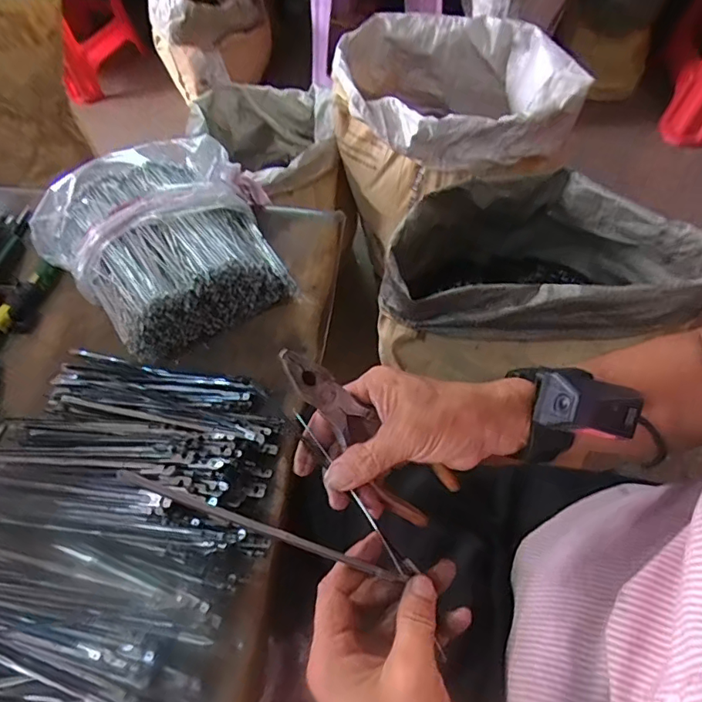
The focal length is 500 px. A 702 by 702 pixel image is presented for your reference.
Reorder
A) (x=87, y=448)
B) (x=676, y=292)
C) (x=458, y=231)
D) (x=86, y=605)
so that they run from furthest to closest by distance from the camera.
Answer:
(x=458, y=231)
(x=676, y=292)
(x=87, y=448)
(x=86, y=605)

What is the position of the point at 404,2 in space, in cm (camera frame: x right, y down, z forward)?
(16.5, -107.3, 155.6)

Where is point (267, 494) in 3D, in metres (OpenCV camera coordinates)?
(-0.072, 0.123, 0.435)

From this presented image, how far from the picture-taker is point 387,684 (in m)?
0.246

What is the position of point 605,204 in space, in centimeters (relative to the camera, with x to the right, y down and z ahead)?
(36.4, -20.8, 72.0)

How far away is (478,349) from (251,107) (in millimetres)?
777

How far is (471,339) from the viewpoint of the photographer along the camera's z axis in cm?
64.8

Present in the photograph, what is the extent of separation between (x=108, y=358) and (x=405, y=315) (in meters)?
0.338

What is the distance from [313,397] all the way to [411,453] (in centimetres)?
6.8

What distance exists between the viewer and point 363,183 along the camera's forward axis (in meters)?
0.880

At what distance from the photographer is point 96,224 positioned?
1.598 ft

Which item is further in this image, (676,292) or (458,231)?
(458,231)

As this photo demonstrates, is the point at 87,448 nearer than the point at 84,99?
Yes

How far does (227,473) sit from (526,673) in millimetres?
253

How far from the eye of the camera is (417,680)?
9.70 inches

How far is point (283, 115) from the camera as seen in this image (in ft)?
3.738

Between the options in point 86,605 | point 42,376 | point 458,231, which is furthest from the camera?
point 458,231

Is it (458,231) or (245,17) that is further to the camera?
(245,17)

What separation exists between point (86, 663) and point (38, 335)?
325 mm

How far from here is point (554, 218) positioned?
78.7 centimetres

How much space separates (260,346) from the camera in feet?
1.685

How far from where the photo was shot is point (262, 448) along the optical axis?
438 millimetres

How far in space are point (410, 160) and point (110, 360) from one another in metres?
0.533
